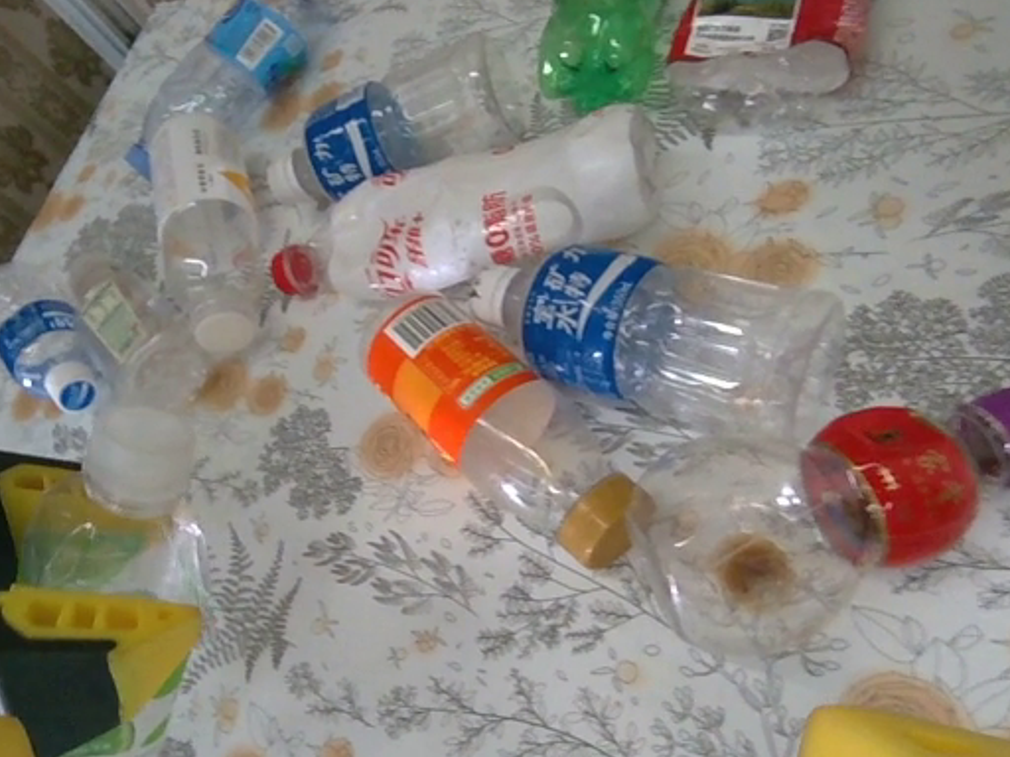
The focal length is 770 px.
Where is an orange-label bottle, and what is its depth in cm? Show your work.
Location: (452, 379)
Endpoints: (402, 411), (485, 329)
Size in the image = √((485 - 402)² + (411 - 329)²) = 117 px
Actual size ≈ 5.4 cm
Depth = focal length × actual size / size in the image = 770 × 5.4 / 117 = 35.5 cm
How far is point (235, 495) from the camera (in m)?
0.466
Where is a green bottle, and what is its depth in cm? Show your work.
Location: (600, 36)
Endpoints: (541, 48), (653, 48)
Size in the image = 653 - 541 = 112 px
Actual size ≈ 5.9 cm
Depth = focal length × actual size / size in the image = 770 × 5.9 / 112 = 40.6 cm
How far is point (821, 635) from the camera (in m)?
0.289
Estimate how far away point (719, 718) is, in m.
0.296
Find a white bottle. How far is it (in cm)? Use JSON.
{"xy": [482, 221], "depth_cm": 39.8}
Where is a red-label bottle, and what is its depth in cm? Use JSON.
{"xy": [886, 478], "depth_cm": 25.0}
